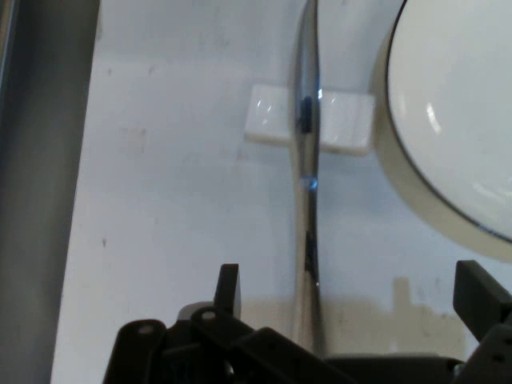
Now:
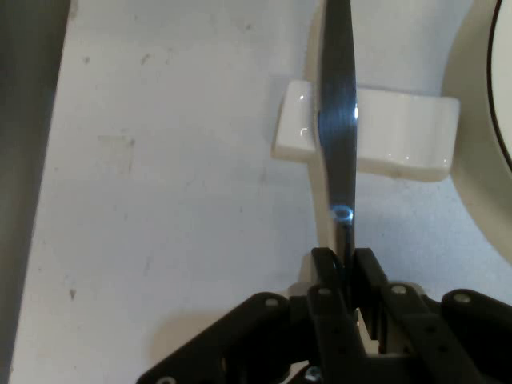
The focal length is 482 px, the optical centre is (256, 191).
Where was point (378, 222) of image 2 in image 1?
[321, 187]
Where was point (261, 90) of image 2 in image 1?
[237, 91]
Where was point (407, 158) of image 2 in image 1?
[337, 139]
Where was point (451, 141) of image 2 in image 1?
[368, 126]
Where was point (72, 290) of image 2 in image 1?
[104, 240]
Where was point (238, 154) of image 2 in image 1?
[220, 140]
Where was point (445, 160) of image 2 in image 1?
[363, 141]
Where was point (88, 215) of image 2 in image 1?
[113, 187]
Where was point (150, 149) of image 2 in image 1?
[157, 137]
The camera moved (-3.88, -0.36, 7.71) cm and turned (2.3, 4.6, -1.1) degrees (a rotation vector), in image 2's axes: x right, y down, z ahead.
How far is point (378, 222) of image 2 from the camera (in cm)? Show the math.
Same point in image 1: (321, 187)
Lens distortion: small
Corrected for the turn = (321, 187) rotated by (-2.3, -4.6, 1.1) degrees = (282, 207)
Shift in x = 282 − 378 = -96 px
Pixels from centre = 282 − 256 = 26 px
Depth = (focal length × move right − pixels from centre × move ahead) ÷ shift = (482 × (-3.88) − 26 × 7.71) ÷ (-96) = (-1870.16 − 200.46) ÷ (-96) = -2070.62 ÷ (-96) = 21.6 cm
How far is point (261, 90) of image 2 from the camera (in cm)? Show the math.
Same point in image 1: (237, 91)
Lens distortion: small
Corrected for the turn = (237, 91) rotated by (-2.3, -4.6, 1.1) degrees = (200, 110)
Shift in x = 200 − 261 = -61 px
Pixels from centre = 200 − 256 = -56 px
Depth = (focal length × move right − pixels from centre × move ahead) ÷ shift = (482 × (-3.88) − (-56) × 7.71) ÷ (-61) = (-1870.16 − (-431.76)) ÷ (-61) = -1438.4 ÷ (-61) = 23.6 cm
